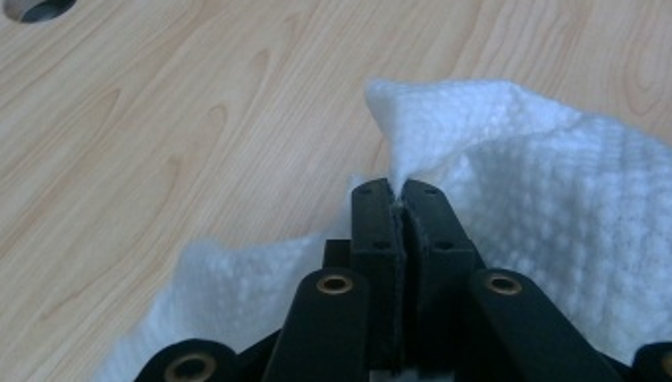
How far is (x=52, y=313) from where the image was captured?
201 millimetres

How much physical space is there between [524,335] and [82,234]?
0.223 m

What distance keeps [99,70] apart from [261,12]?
0.359 ft

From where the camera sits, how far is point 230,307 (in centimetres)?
18.1

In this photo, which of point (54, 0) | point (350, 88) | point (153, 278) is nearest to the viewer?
point (153, 278)

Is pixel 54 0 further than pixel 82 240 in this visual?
Yes

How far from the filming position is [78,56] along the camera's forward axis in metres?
0.281

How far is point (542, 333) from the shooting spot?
0.059 meters

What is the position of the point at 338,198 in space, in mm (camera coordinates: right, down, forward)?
(2, 4, 226)

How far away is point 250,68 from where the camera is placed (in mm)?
272

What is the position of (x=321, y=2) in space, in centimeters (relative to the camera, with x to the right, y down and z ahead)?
(-1.0, -13.0, 30.0)

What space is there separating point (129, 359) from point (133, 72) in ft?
0.567

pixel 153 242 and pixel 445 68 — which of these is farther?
pixel 445 68

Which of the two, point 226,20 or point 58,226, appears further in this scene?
point 226,20

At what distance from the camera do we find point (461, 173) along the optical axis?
0.419 feet

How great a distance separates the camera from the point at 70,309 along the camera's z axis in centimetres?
20.2

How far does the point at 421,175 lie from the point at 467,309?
0.062 m

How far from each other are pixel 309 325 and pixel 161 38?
276mm

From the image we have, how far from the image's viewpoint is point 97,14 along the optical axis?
0.981 ft

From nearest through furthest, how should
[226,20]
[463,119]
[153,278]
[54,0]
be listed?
1. [463,119]
2. [153,278]
3. [226,20]
4. [54,0]

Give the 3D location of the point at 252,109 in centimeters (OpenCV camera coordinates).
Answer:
(-4.9, -4.7, 25.6)

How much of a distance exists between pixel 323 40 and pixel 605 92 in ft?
0.586

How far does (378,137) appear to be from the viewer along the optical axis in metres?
0.244
